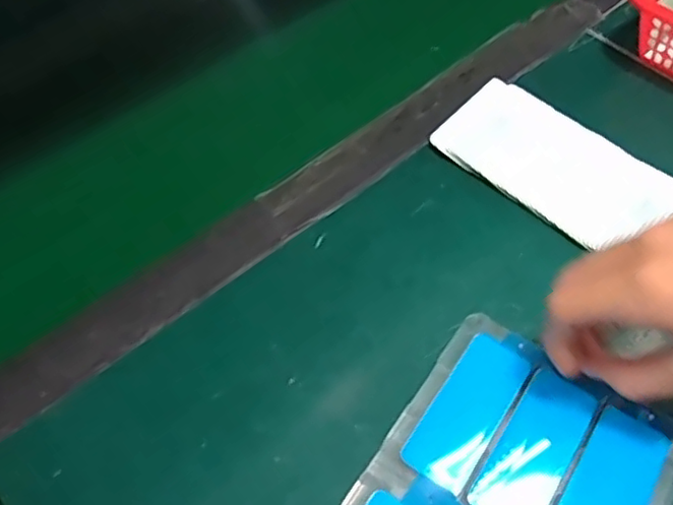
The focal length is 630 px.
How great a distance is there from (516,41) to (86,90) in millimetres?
426

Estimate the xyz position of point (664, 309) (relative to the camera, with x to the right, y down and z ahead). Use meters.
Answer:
(0.129, 0.023, 0.235)

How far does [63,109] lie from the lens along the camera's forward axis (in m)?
0.661

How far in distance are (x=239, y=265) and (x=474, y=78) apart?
9.14 inches

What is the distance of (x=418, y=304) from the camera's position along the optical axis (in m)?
0.390

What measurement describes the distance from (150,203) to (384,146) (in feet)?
1.015

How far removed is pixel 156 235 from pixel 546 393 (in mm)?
453

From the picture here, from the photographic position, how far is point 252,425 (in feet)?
1.196

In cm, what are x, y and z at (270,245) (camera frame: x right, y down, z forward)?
(-4.1, -0.5, 43.0)

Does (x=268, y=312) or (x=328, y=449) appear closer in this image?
(x=328, y=449)

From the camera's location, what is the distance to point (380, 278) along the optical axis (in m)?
0.405

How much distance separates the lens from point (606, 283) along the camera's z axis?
0.818 feet

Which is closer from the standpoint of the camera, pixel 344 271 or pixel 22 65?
pixel 344 271

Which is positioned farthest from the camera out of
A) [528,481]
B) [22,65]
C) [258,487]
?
[22,65]

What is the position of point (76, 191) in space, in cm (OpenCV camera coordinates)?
(-24.6, -5.9, 64.8)

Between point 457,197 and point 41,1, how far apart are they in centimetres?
46.3

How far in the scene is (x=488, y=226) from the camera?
41.2 centimetres

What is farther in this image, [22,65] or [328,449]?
[22,65]

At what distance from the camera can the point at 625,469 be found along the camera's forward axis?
30.4 centimetres

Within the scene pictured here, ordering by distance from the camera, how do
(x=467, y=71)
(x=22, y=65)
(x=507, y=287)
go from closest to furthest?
(x=507, y=287)
(x=467, y=71)
(x=22, y=65)

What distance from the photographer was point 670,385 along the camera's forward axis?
0.260 meters

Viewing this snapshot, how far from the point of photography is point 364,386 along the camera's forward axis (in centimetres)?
36.6
